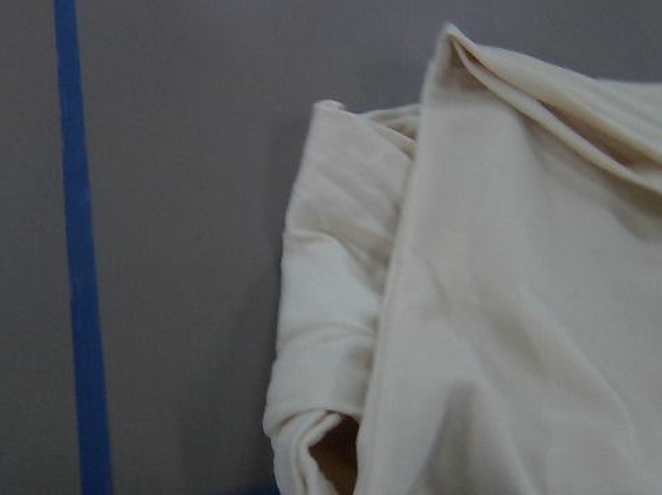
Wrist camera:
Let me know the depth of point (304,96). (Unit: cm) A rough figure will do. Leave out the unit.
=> 26
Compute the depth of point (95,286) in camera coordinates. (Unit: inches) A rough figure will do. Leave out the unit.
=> 9
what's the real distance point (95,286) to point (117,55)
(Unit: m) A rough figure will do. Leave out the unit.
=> 0.11
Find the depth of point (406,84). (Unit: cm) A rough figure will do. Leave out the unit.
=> 26
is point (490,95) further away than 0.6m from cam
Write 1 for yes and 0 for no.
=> 0
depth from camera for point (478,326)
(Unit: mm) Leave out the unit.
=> 211
